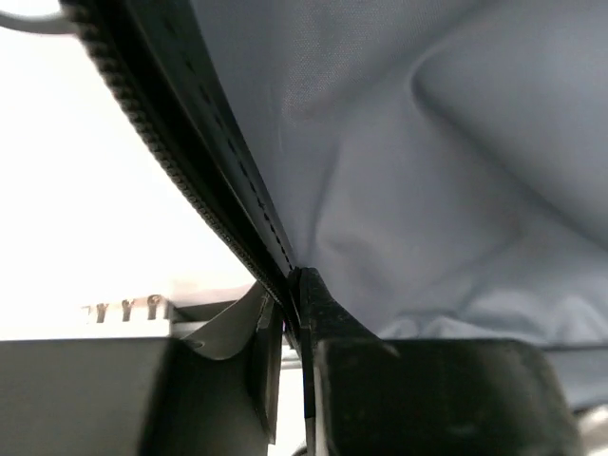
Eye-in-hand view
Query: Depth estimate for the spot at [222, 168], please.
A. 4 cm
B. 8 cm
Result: B
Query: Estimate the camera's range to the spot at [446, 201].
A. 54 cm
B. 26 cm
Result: B
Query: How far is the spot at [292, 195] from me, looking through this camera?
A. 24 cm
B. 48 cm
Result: A
